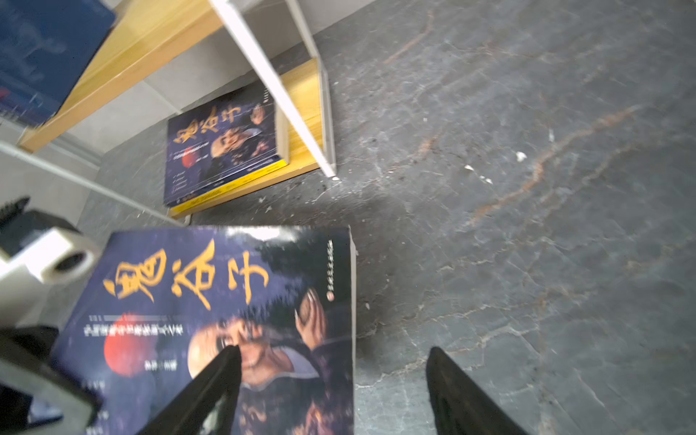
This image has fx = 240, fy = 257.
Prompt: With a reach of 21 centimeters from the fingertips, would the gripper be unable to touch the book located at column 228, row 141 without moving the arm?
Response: Yes

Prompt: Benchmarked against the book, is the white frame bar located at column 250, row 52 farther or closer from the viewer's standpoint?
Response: closer

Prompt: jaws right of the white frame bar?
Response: Yes

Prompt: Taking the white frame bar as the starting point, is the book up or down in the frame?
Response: down

